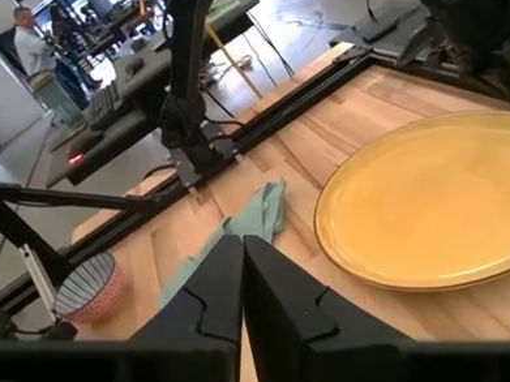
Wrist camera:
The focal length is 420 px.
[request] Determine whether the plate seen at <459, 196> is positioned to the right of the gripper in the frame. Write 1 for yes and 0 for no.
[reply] 1
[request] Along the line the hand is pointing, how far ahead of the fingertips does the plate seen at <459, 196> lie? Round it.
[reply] Roughly 33 cm.
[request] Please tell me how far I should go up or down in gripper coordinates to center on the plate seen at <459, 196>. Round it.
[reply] Down by 12 cm.
